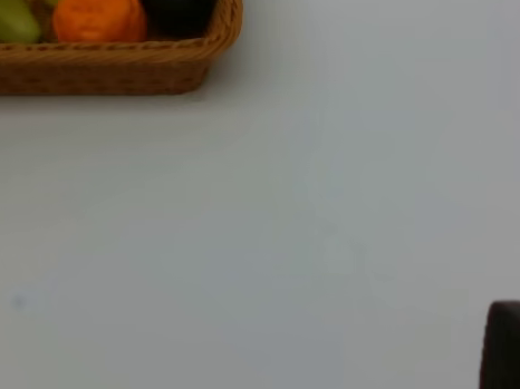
Tell me which way, left or right, the TCP should go for the light basket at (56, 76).
The answer is left.
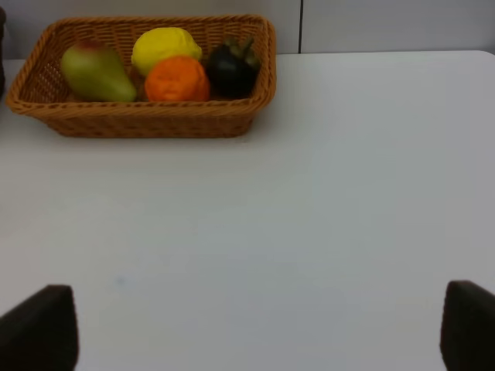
Tell me which way, left or right, the TCP should go for the tan basket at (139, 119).
The answer is left.
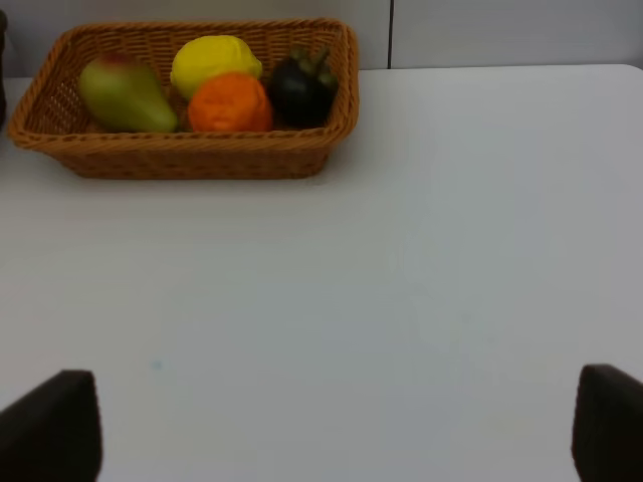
Tell me which way, left or right, the TCP should go for the tan basket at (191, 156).
The answer is left.
